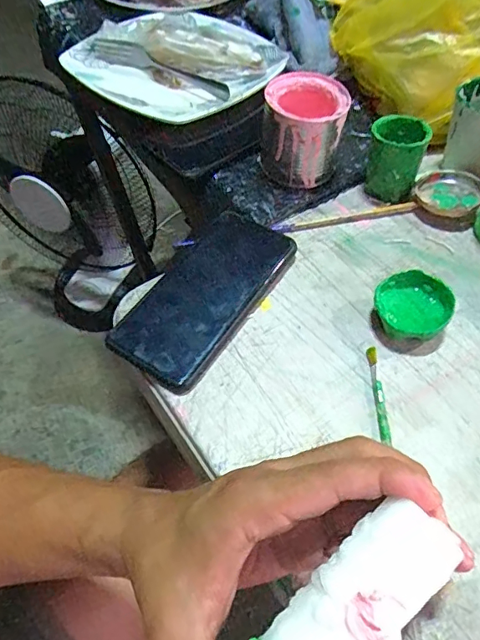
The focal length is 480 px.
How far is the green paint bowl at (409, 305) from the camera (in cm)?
36.1
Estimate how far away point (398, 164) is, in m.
0.412
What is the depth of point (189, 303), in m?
0.373
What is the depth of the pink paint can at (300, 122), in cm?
43.3
